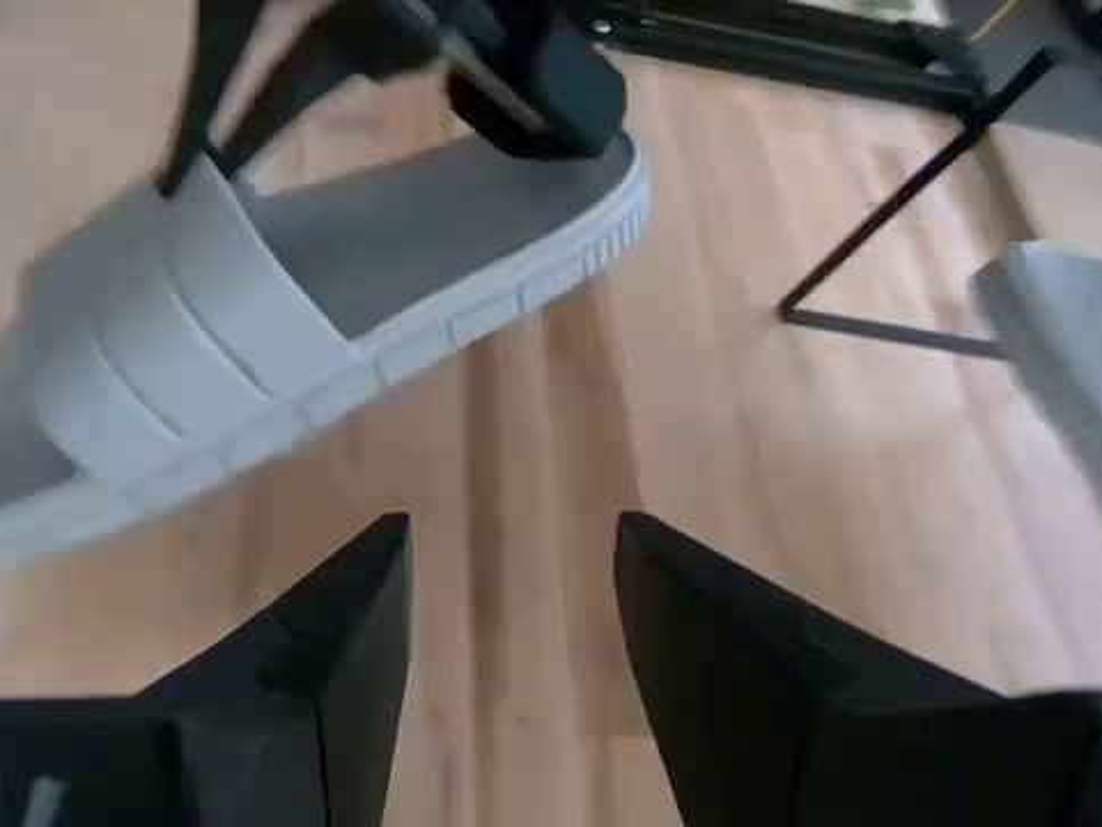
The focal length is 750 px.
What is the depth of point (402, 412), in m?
0.360
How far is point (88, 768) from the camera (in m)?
0.035
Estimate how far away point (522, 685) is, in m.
0.310
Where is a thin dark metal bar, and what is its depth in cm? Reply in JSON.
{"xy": [976, 125], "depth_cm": 32.2}
